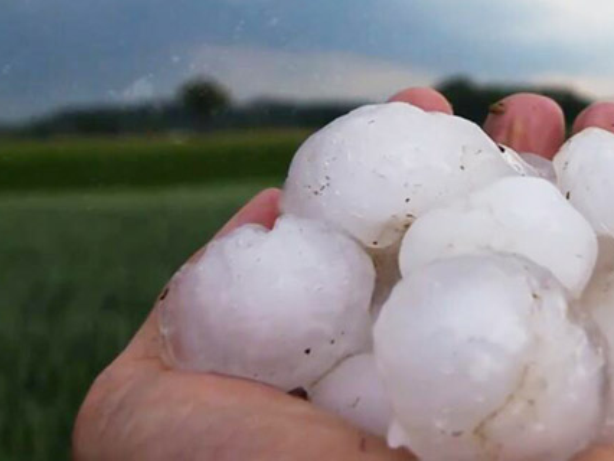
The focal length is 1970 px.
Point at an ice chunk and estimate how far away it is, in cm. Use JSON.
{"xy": [389, 169], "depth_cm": 40.3}
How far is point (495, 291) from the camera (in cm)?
34.3
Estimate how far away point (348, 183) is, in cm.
40.8
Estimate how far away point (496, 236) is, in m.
0.372
